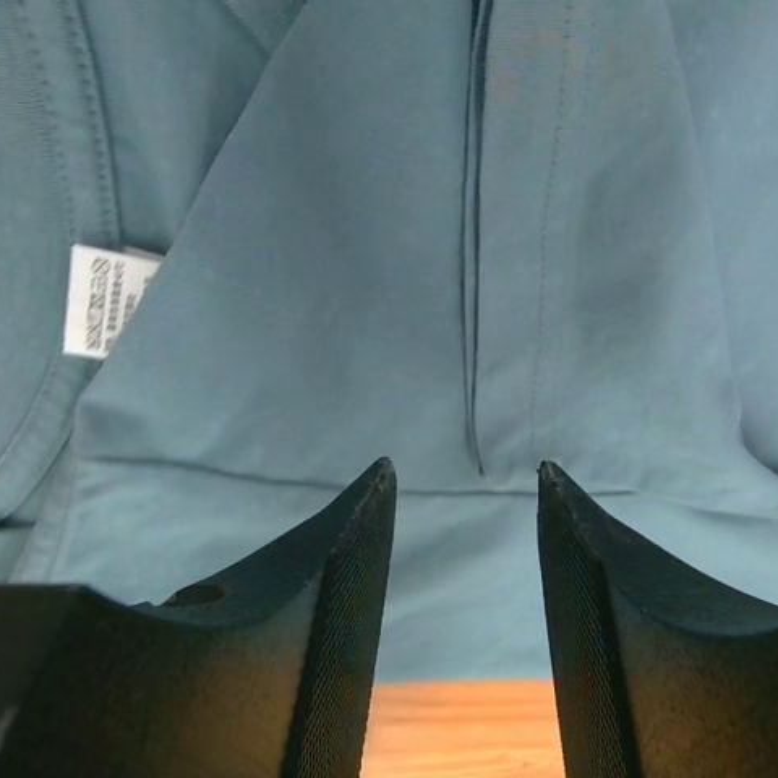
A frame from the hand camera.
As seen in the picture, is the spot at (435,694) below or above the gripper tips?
Below

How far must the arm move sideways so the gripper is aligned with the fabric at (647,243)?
Right by 0.049 m

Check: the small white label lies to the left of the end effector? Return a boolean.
True

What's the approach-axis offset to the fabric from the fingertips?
0.060 m

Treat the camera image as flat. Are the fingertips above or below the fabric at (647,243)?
Below

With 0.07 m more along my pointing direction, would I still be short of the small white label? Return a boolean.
False

